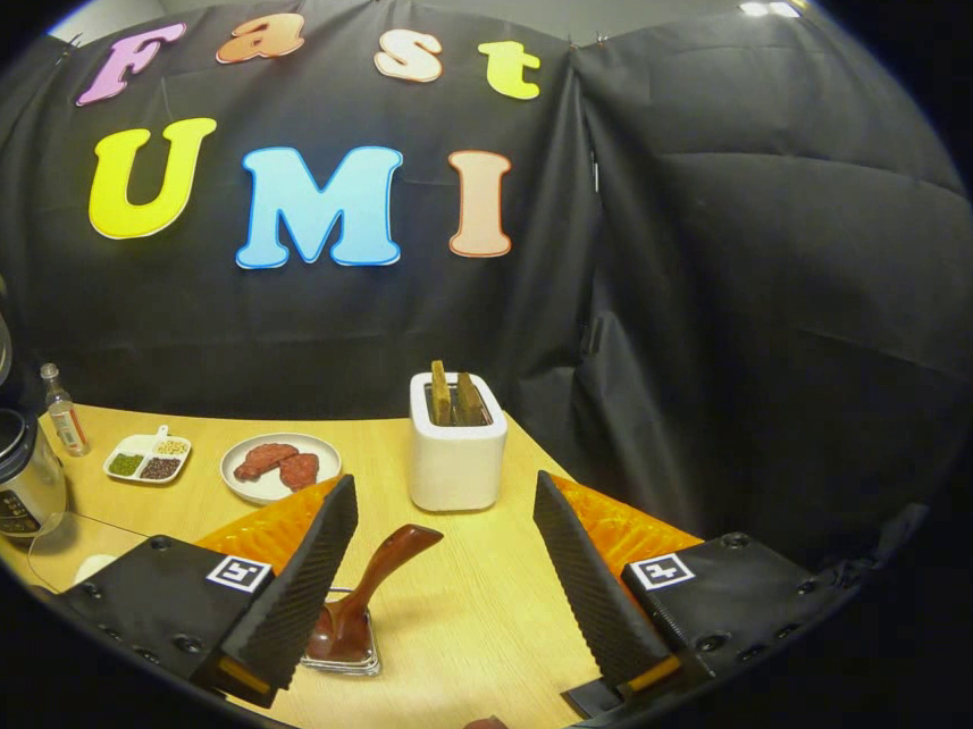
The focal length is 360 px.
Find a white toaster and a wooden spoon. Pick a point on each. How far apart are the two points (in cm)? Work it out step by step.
White toaster: pixel (456, 460), depth: about 41.4 cm
Wooden spoon: pixel (386, 566), depth: about 19.8 cm
Offset in the image plane: about 5.5 cm
Depth offset = 41.4 - 19.8 = 21.6 cm
Straight-line distance = sqrt(offset in the image plane^2 + depth offset^2) = sqrt(5.5^2 + 21.6^2) = 22.3 cm
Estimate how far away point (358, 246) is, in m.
0.761
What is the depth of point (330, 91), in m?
0.660
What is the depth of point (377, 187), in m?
0.746
